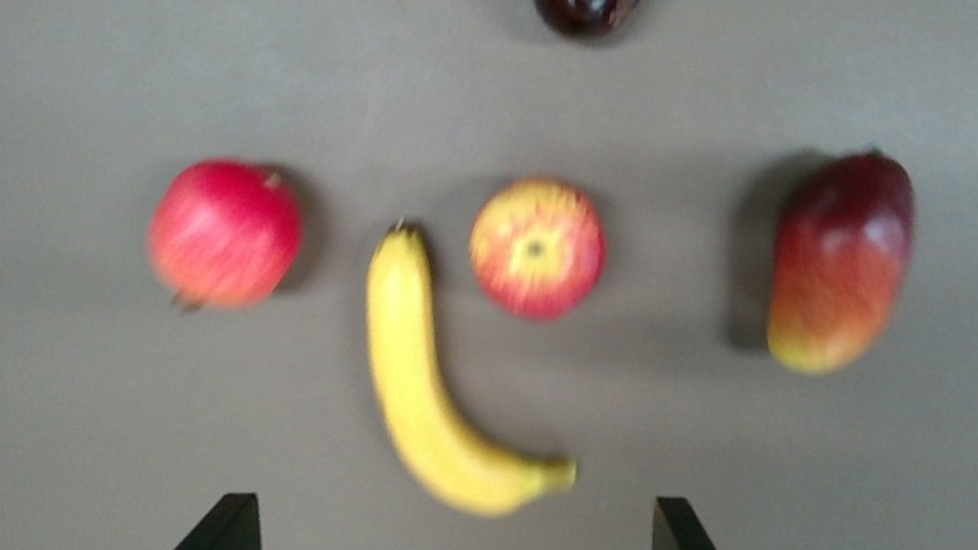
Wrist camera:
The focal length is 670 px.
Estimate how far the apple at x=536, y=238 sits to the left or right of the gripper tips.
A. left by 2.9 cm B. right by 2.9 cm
B. right by 2.9 cm
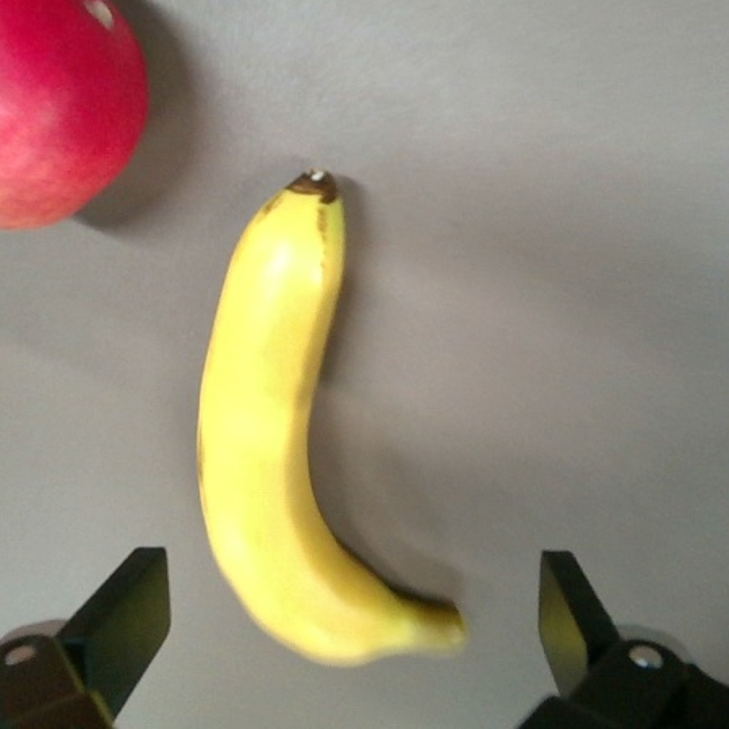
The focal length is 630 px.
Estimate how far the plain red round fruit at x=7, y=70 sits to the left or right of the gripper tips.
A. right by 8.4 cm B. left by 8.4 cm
B. left by 8.4 cm
